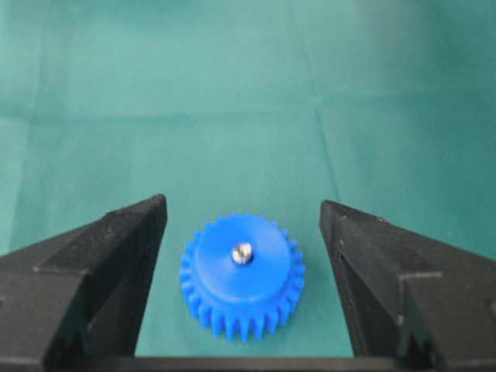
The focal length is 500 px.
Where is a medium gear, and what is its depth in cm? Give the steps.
Position in the image: (242, 276)
Endpoints: (181, 255), (300, 297)
Size in pixels = √((300 - 181)² + (297 - 255)²) = 126 px
Physical size ≈ 7.9 cm
Depth = focal length · physical size / size in pixels = 500 · 7.9 / 126 = 31.3 cm
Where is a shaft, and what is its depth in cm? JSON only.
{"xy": [242, 253], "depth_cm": 30.6}
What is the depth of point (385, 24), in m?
0.506
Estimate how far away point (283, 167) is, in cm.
40.2
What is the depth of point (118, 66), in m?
0.463
